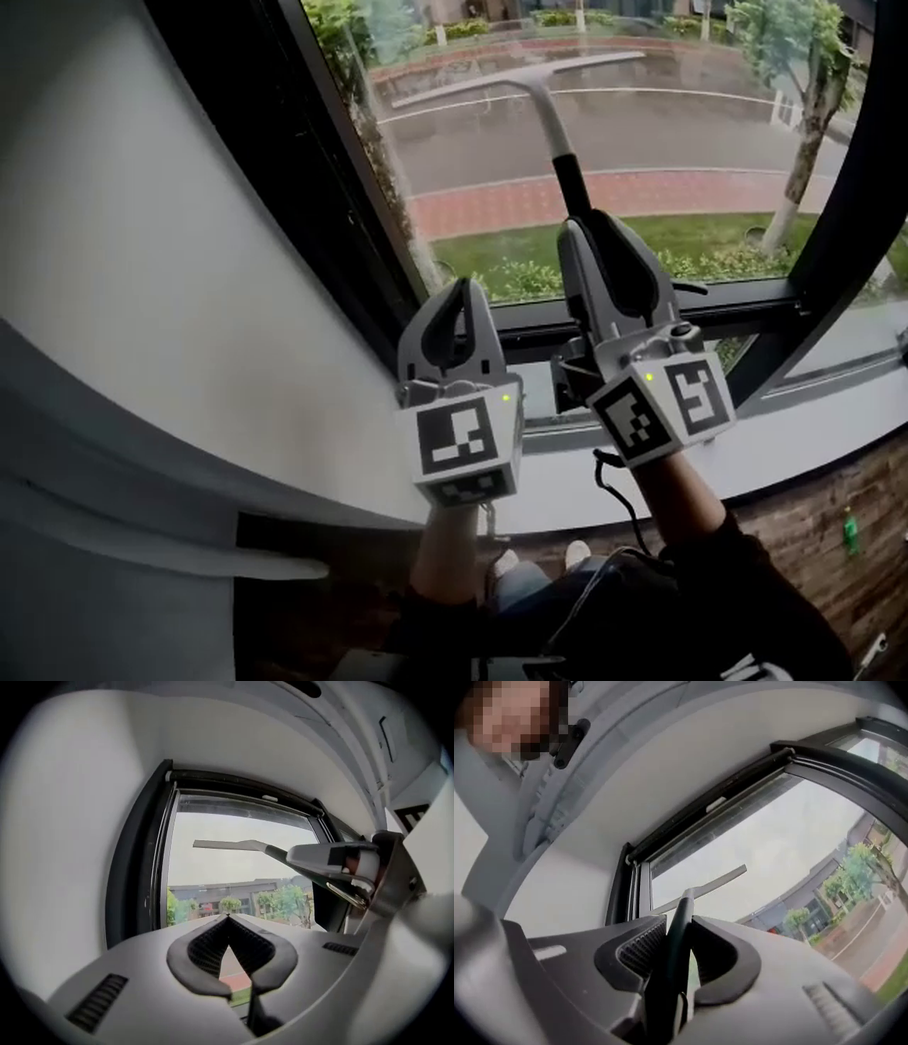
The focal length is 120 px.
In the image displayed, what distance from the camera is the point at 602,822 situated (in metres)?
0.458

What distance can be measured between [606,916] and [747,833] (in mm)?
514

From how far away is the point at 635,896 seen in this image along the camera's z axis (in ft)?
1.218

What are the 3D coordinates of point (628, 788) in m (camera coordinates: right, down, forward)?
(-0.205, -0.286, 0.389)

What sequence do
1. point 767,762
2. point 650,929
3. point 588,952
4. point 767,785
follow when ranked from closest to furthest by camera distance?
point 588,952
point 650,929
point 767,762
point 767,785

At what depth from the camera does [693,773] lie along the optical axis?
0.394 m

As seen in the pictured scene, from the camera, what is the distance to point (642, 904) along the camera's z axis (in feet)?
1.202

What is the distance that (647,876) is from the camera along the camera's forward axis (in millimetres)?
479

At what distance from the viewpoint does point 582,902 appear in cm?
27.3

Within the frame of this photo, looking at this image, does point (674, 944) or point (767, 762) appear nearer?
point (674, 944)

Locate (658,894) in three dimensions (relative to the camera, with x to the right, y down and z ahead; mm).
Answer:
(-87, 120, 443)

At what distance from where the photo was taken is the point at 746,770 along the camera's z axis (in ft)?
1.028

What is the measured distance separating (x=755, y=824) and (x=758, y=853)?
11.1 cm

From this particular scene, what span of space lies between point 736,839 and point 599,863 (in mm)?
501

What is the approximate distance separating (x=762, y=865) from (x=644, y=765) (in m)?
0.511

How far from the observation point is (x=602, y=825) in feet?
1.529

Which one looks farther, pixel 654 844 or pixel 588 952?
pixel 654 844

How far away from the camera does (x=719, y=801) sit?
348mm

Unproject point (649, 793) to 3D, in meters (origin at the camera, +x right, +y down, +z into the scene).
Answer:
(-0.126, -0.275, 0.423)

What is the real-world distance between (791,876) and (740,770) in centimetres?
47.7

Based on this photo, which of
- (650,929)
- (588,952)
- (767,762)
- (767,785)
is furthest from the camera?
(767,785)

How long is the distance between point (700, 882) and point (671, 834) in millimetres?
192
